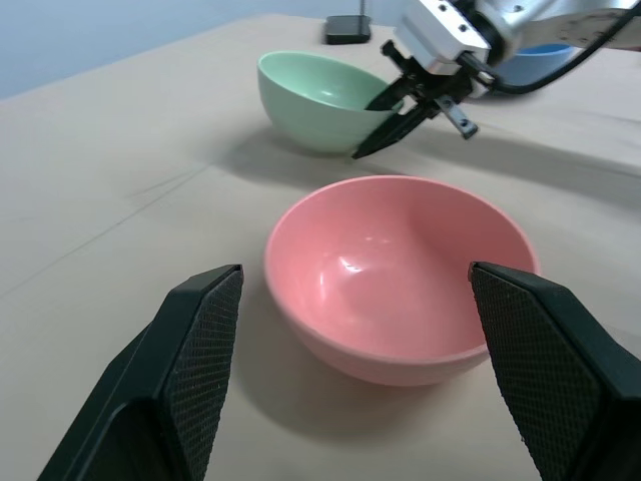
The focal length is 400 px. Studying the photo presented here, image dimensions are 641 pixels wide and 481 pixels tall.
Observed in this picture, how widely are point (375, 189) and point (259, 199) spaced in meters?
0.110

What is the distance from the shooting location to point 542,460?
0.069 m

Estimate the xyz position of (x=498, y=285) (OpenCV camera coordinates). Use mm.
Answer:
(40, 10, 88)

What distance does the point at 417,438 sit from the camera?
0.576ft

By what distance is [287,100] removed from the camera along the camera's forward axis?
0.315m

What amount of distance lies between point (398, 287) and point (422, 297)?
0.016 metres

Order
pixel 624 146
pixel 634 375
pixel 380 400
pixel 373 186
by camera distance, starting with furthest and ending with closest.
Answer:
pixel 624 146
pixel 373 186
pixel 380 400
pixel 634 375

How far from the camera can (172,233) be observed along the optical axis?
0.296 metres

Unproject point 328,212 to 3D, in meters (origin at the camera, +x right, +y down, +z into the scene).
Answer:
(0.005, -0.018, 0.249)

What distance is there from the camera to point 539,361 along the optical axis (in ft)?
0.232

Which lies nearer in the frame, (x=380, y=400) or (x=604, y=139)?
(x=380, y=400)

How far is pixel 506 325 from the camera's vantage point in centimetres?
8.4

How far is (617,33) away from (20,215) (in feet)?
1.592

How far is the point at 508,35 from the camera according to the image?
0.278m

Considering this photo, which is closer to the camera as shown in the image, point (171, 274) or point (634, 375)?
point (634, 375)

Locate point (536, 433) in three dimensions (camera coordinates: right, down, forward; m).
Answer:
(0.039, 0.035, 0.071)

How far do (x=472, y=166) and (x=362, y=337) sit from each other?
21.3cm

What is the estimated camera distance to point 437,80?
297 millimetres

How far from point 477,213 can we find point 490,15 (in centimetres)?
15.1

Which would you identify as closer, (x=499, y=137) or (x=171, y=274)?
(x=171, y=274)

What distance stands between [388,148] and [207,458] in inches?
13.57

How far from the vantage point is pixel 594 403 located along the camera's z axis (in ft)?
0.190

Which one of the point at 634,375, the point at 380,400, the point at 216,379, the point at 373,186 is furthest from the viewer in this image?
the point at 373,186
